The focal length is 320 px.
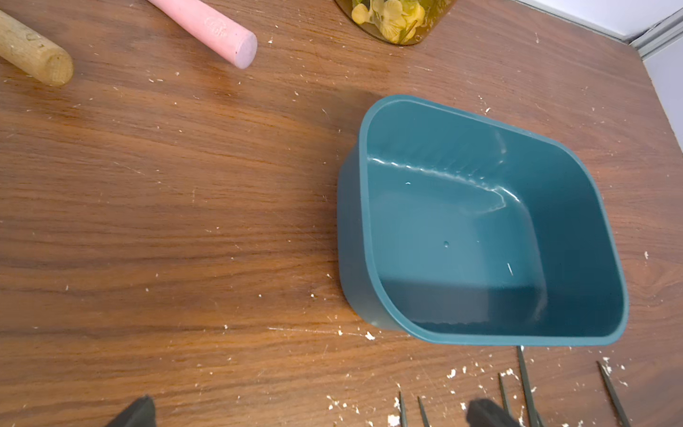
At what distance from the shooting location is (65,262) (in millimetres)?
174

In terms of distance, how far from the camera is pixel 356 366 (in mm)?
235

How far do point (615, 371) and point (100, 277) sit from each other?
19.02 inches

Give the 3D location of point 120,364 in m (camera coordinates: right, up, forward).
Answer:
(-0.130, -0.082, 0.171)

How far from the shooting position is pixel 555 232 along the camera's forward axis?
0.337 meters

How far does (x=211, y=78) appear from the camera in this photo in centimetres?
25.4

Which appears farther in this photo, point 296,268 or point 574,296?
point 574,296

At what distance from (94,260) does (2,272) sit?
0.146 feet

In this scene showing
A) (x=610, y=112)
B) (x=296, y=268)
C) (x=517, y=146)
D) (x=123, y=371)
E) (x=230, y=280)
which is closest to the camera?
(x=123, y=371)

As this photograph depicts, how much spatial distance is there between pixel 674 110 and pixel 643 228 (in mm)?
296

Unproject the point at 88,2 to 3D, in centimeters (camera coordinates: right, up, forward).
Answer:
(-19.3, 15.0, 22.8)

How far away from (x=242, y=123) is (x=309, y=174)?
0.067 metres

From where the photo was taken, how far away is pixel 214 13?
23.5 cm

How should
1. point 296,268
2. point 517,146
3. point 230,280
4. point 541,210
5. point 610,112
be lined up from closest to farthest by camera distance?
point 230,280 → point 296,268 → point 517,146 → point 541,210 → point 610,112

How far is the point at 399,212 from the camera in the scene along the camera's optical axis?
292mm

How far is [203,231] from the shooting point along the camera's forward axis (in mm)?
215

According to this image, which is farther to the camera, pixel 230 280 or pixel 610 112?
pixel 610 112

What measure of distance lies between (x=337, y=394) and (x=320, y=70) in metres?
0.261

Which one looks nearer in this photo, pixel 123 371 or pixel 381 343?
pixel 123 371

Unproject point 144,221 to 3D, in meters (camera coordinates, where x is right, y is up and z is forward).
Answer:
(-0.132, -0.005, 0.200)

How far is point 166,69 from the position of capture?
239 mm

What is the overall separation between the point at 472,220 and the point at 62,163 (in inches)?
13.27

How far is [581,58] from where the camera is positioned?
560mm
